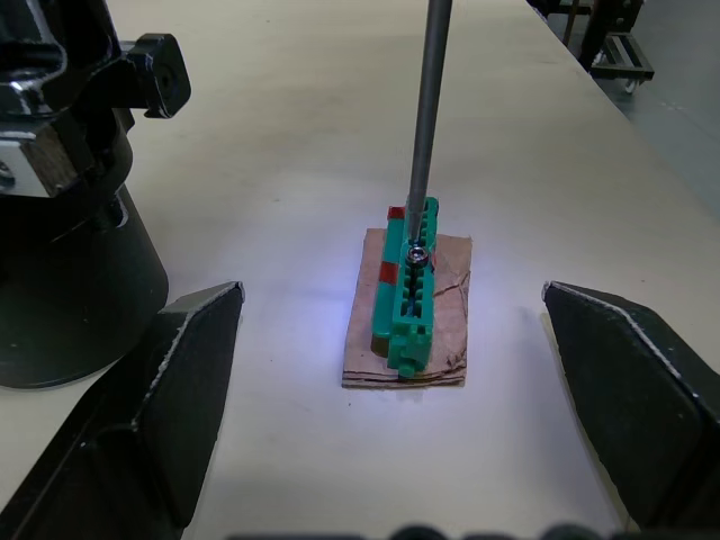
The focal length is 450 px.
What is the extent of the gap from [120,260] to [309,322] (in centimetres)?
4.3

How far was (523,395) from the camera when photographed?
9.3 cm

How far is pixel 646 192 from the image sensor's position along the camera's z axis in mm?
139

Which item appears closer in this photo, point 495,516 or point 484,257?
point 495,516

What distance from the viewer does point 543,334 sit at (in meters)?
0.10

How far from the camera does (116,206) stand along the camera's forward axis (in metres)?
0.09

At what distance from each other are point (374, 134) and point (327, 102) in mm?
32

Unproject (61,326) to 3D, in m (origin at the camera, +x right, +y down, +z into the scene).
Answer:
(-0.058, 0.012, 0.086)

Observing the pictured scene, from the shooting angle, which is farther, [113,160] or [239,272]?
[239,272]

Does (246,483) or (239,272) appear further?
(239,272)

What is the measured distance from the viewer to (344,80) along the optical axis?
199 millimetres

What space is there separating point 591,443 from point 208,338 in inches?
3.00

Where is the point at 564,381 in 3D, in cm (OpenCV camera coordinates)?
(4.5, 2.5, 9.6)

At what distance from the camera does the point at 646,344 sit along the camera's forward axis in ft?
0.22

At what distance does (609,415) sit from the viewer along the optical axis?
7.5 cm

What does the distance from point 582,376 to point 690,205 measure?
8.7 centimetres

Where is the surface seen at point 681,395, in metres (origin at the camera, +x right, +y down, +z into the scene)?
(0.044, 0.018, 0.060)

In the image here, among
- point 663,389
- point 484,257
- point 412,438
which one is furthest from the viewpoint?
point 484,257

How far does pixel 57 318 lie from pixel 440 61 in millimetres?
85

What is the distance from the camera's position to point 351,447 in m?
0.09

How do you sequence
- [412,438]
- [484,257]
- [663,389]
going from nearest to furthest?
[663,389] → [412,438] → [484,257]

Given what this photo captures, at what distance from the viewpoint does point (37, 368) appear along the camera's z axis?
0.09 metres
